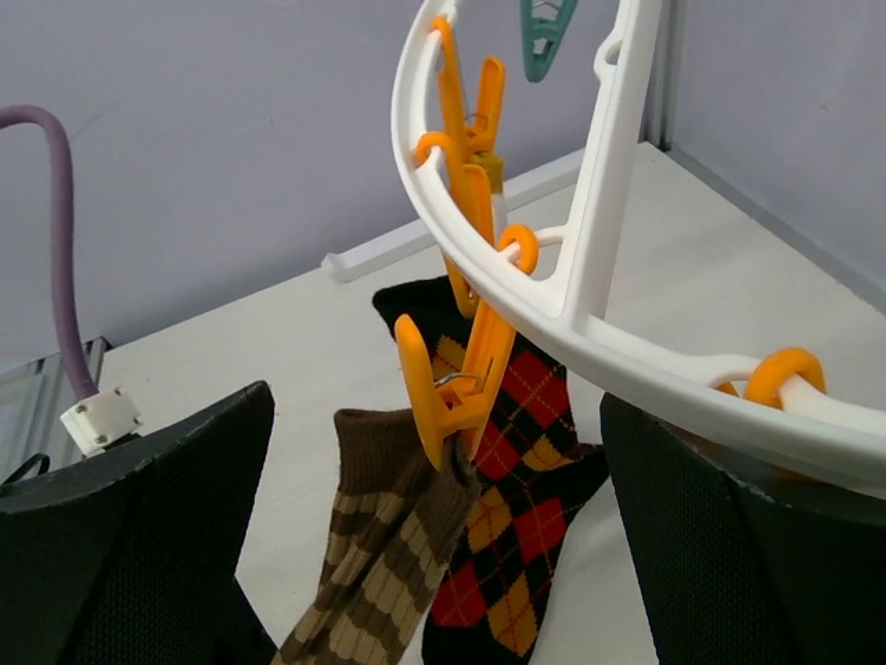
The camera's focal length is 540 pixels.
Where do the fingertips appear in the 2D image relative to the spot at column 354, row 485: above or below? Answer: Above
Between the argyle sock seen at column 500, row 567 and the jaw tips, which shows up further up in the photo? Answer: The jaw tips
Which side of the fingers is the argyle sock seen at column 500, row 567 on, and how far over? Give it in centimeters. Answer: Right by 3.7 centimeters
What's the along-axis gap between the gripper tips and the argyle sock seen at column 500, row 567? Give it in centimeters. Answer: 2.1 centimeters
